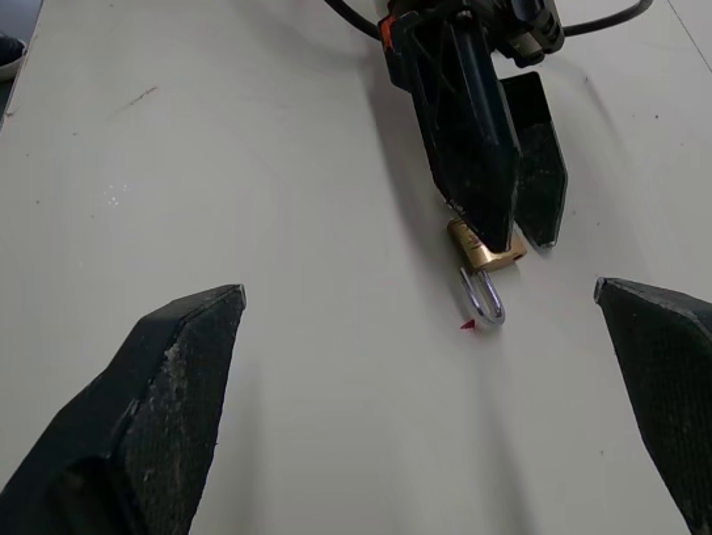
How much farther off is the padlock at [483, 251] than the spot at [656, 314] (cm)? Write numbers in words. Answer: eleven centimetres
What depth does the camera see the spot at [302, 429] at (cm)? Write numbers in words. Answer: sixteen centimetres
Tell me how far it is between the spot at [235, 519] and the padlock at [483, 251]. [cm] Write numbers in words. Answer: twelve centimetres
